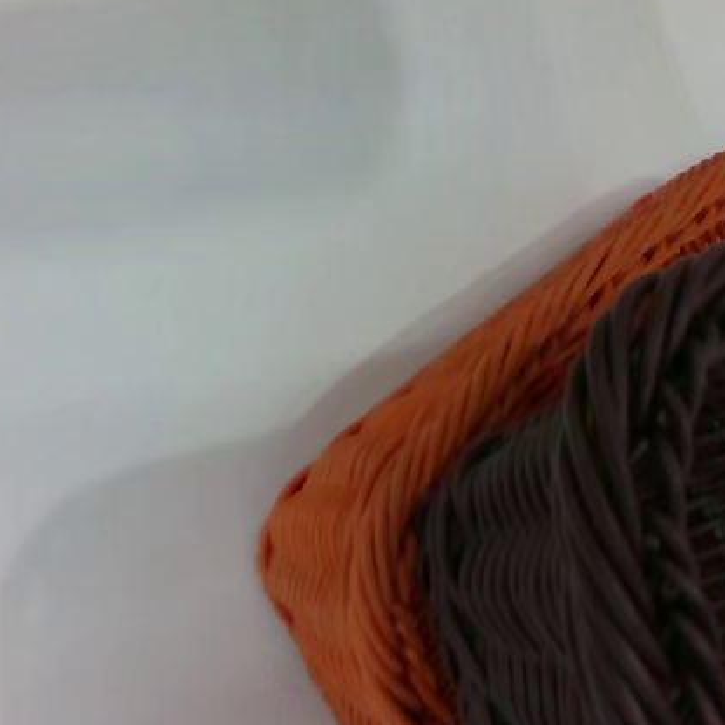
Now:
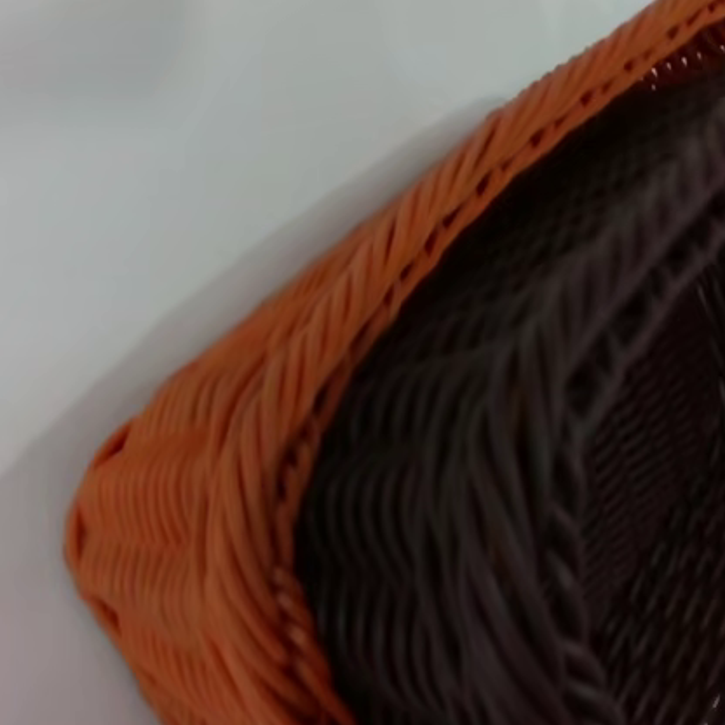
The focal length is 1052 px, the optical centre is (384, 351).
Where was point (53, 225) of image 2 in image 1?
[263, 310]
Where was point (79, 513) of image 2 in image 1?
[268, 533]
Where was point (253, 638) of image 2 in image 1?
[376, 652]
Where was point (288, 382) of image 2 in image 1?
[416, 465]
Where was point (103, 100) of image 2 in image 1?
[308, 212]
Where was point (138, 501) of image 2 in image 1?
[309, 534]
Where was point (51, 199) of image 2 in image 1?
[263, 290]
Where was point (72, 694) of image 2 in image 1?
[255, 670]
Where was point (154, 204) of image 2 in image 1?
[341, 291]
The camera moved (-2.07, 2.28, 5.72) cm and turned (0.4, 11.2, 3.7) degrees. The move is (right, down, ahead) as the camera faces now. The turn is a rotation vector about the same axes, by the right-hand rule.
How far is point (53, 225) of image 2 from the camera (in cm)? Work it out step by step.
In image 1: (263, 310)
Lens distortion: small
With the camera's turn undone = (263, 310) rotated by (-0.4, -11.2, -3.7) degrees = (45, 331)
Shift in y = 331 - 225 = 106 px
Pixels from centre = 331 - 351 = -20 px
Depth = (focal length · move down - pixels from centre · move ahead) / shift = (1052 · 2.28 - (-20) · 5.72) / 106 = (2398.56 - (-114.4)) / 106 = 2512.96 / 106 = 23.7 cm
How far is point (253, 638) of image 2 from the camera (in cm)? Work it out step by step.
In image 1: (376, 652)
Lens distortion: small
With the camera's turn undone = (376, 652) rotated by (-0.4, -11.2, -3.7) degrees = (188, 672)
Shift in x = 188 - 253 = -65 px
Pixels from centre = 188 - 384 = -196 px
Depth = (focal length · move right - pixels from centre · move ahead) / shift = (1052 · (-2.07) - (-196) · 5.72) / (-65) = (-2177.64 - (-1121.12)) / (-65) = -1056.52 / (-65) = 16.3 cm
